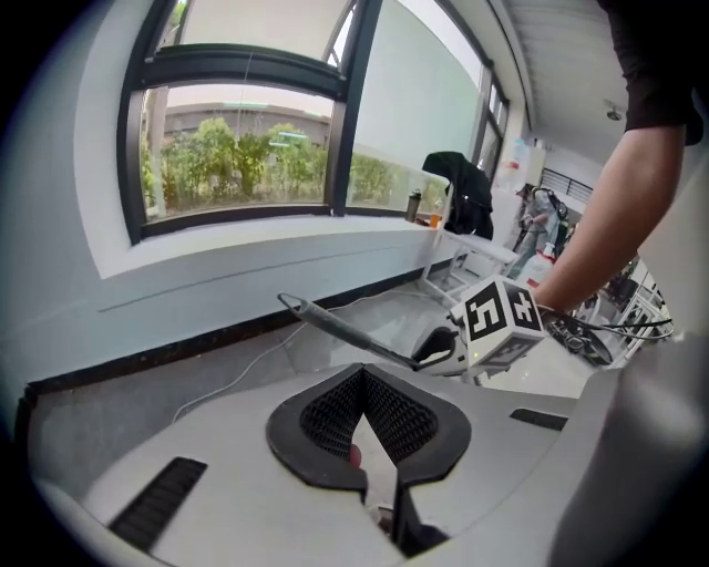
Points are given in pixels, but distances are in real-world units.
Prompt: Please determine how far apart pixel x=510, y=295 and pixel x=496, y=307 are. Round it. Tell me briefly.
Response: Around 2 cm, point to point.

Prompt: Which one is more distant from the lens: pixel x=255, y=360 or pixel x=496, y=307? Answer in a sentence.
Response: Pixel x=255, y=360, it's more distant.

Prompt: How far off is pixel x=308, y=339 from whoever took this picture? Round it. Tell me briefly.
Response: Estimated at 63 cm.

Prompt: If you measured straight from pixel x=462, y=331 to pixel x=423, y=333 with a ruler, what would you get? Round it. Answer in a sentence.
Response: My estimate is 8 cm.

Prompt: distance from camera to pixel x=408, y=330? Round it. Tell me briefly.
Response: 75 cm from the camera.

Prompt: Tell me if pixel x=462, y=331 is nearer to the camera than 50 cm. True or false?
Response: true

